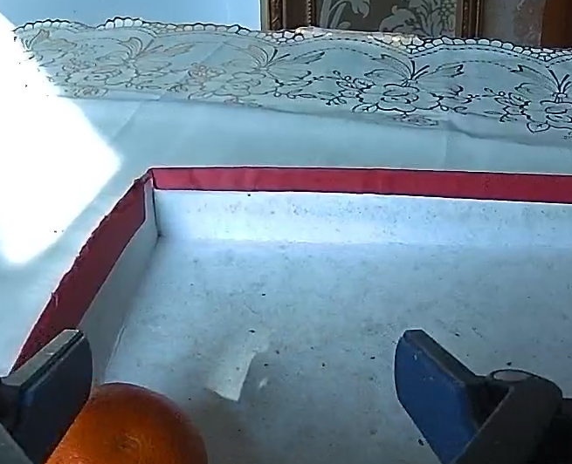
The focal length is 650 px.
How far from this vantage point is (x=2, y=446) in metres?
0.080

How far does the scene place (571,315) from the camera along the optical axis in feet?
0.798

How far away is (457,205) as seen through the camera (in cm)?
27.9

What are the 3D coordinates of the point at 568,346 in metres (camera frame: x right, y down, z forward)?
(0.106, 0.044, 0.227)

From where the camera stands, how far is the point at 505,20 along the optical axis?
3.665 ft

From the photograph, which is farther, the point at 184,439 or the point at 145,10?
the point at 145,10

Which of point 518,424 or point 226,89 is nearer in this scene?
point 518,424

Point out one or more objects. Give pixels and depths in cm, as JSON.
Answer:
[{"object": "orange", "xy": [126, 456], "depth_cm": 15.3}, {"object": "big flat tray", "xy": [462, 181], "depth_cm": 27.7}]

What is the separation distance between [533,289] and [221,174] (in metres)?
0.140

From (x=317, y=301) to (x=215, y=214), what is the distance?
6.3 centimetres

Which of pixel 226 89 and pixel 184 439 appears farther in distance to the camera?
pixel 226 89

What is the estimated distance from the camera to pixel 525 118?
0.430 metres

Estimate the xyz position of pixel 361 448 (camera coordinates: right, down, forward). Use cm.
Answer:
(2.4, 6.7, 19.4)

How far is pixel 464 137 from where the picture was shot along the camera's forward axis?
398mm

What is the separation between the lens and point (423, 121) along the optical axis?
418 mm

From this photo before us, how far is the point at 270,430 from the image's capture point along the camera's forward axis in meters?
0.201

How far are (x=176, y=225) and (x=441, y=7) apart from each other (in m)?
0.825

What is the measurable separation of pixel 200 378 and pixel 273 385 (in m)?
0.025
